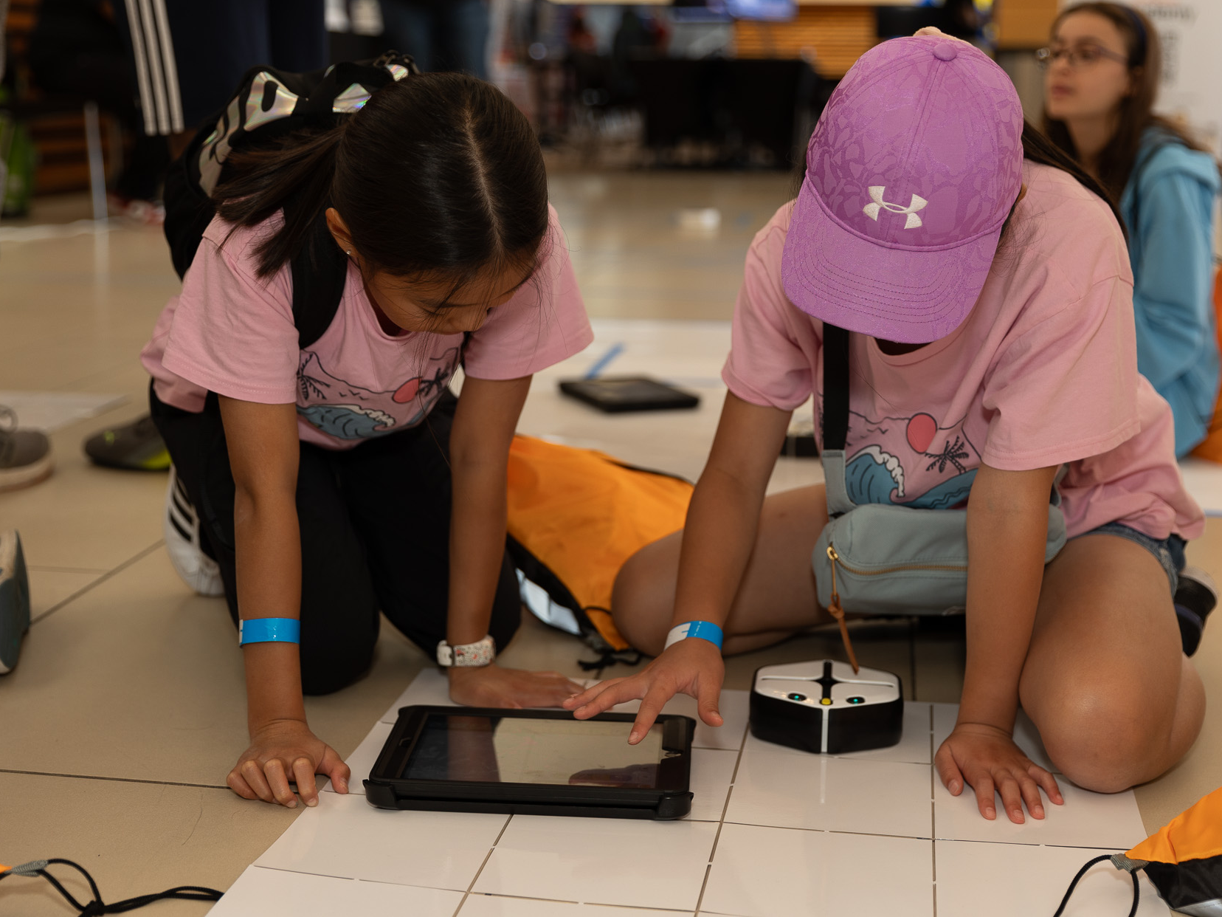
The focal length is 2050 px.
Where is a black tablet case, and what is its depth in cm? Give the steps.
Pixel: (530, 794)
Opposite edges: (370, 772), (688, 781)
Size in pixels = √((688 − 370)² + (781 − 772)²) = 318 px
Physical size ≈ 27.5 cm
Distance = focal length × physical size / size in pixels = 2050 × 27.5 / 318 = 177.3 cm
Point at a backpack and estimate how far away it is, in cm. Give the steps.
Pixel: (265, 128)
Opposite edges: (301, 346), (310, 71)
Size in pixels = √((310 − 301)² + (346 − 71)²) = 275 px
Physical size ≈ 25.6 cm
Distance = focal length × physical size / size in pixels = 2050 × 25.6 / 275 = 190.8 cm
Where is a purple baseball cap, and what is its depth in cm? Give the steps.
Pixel: (905, 192)
Opposite edges: (857, 331), (957, 41)
Size in pixels = √((957 − 857)² + (331 − 41)²) = 307 px
Physical size ≈ 24.7 cm
Distance = focal length × physical size / size in pixels = 2050 × 24.7 / 307 = 164.9 cm
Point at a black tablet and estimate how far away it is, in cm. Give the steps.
Pixel: (533, 763)
Opposite edges: (376, 760), (688, 769)
Size in pixels = √((688 − 376)² + (769 − 760)²) = 312 px
Physical size ≈ 27.5 cm
Distance = focal length × physical size / size in pixels = 2050 × 27.5 / 312 = 180.7 cm
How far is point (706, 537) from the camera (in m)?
1.928
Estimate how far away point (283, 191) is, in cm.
183.7
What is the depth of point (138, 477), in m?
2.844
